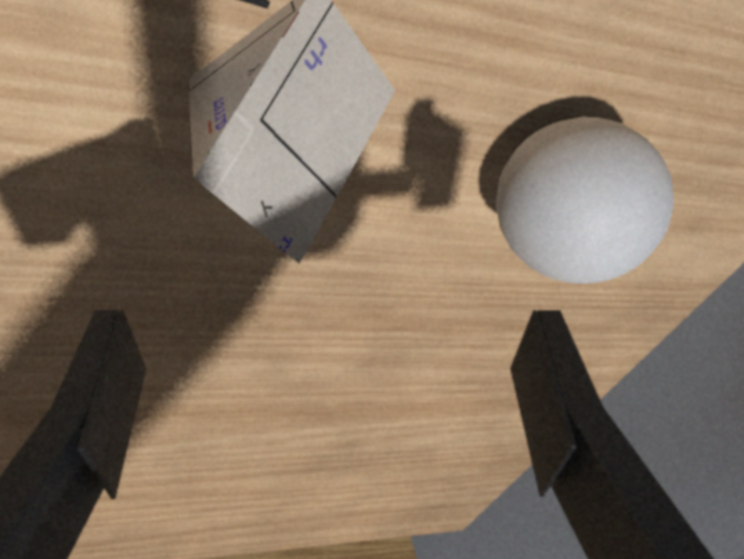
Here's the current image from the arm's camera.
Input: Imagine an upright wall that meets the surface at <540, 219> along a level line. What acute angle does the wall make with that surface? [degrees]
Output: 27 deg
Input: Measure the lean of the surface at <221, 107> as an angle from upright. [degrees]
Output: 0 deg
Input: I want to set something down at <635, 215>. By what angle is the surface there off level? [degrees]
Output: 35 deg
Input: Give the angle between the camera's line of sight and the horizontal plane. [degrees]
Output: 39 deg
